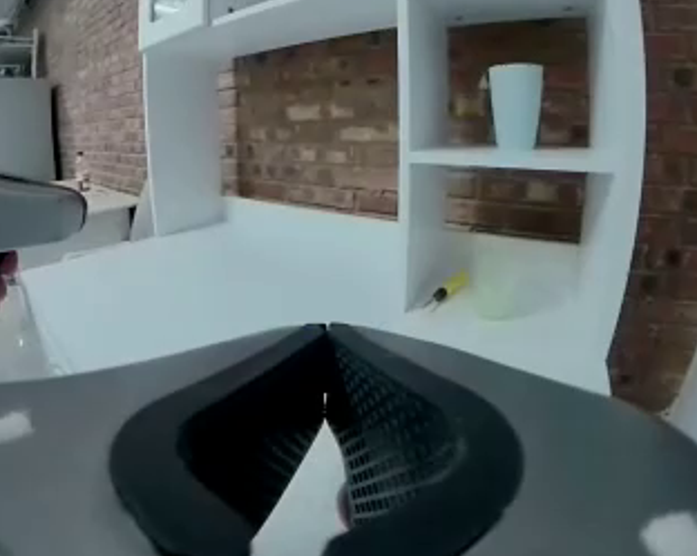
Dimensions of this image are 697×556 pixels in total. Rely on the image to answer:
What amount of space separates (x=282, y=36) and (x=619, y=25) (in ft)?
2.131

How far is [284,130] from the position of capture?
2.862 feet

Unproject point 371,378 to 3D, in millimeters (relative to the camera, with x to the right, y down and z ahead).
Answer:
(6, 27, 92)

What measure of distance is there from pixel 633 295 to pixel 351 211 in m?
0.683

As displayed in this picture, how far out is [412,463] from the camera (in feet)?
0.268

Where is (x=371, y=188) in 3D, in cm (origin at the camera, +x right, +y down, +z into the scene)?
(6.0, -21.9, 81.5)

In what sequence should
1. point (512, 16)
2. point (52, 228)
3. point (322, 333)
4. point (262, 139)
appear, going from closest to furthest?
1. point (322, 333)
2. point (52, 228)
3. point (512, 16)
4. point (262, 139)

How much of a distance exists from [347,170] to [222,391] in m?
0.811

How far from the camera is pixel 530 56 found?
521 millimetres

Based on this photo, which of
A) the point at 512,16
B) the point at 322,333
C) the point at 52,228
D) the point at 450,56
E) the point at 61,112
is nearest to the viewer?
the point at 322,333

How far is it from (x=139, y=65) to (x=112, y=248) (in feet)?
3.151

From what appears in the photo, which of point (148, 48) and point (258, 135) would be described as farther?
point (258, 135)

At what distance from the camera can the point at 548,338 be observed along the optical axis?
44.9cm

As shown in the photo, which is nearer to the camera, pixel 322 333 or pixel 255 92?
pixel 322 333

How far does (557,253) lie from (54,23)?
327.6 cm

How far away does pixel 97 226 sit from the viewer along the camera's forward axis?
3.848 ft

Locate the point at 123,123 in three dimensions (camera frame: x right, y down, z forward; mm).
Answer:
(-1095, -677, 1308)

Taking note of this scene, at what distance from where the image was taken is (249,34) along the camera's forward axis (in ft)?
1.877

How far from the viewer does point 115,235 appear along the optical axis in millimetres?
1249

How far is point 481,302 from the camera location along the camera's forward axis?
0.498 meters

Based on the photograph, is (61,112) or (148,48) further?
(61,112)

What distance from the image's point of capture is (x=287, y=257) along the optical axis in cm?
75.9

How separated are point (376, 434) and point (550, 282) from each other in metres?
0.596
